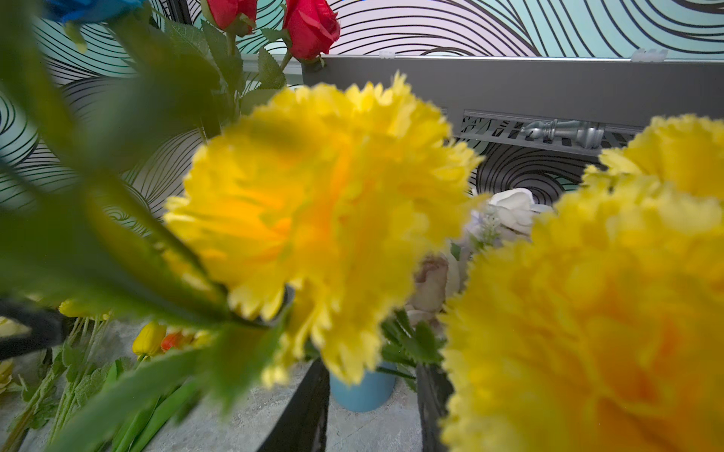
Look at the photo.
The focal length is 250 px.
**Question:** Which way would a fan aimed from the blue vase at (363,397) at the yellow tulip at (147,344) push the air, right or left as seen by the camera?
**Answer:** Left.

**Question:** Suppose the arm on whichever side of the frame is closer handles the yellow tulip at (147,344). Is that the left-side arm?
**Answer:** Yes.

